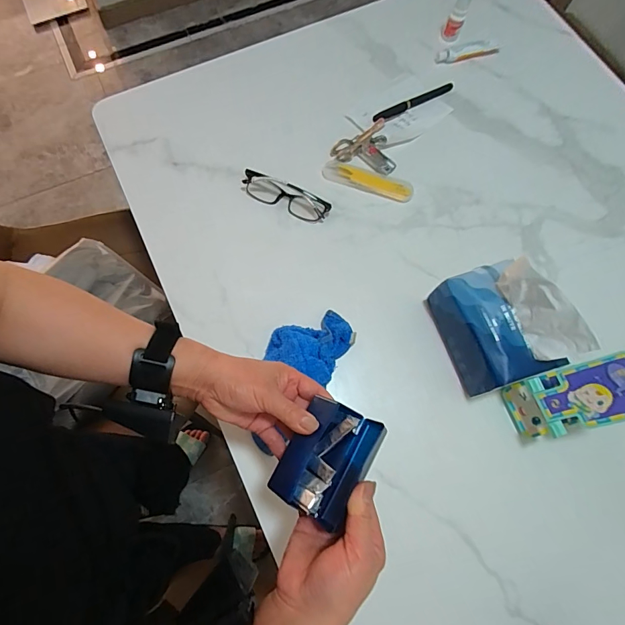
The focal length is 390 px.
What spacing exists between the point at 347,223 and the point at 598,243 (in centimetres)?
35.6

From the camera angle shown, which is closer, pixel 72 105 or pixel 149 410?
pixel 149 410

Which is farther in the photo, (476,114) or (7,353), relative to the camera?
(476,114)

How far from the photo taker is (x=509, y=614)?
43.0 cm

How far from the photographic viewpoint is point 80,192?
1378 mm

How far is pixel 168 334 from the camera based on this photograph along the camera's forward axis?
33.5cm

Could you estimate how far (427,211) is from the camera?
602mm

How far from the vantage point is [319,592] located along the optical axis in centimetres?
26.4

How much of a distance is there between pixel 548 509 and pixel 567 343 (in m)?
0.204

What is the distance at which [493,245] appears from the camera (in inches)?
23.43

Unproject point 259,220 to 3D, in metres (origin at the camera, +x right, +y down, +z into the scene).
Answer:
(-0.083, -0.134, 0.582)

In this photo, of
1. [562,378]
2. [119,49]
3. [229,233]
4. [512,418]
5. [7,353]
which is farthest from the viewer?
[119,49]

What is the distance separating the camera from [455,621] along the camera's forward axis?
42.5cm

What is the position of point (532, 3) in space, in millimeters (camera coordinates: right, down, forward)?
(369, -525, 754)

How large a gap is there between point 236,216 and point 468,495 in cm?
48.1

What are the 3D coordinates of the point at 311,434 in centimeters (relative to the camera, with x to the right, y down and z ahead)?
(-0.3, 10.6, 32.9)

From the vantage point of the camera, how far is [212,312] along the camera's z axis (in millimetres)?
517

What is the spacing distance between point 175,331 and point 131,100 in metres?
0.489

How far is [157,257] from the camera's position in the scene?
0.545 meters

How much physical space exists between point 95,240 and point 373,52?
0.640 metres

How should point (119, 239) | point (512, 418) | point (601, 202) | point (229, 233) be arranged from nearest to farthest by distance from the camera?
point (512, 418) → point (229, 233) → point (601, 202) → point (119, 239)

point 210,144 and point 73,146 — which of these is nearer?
point 210,144

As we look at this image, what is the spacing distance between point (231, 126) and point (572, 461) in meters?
0.660
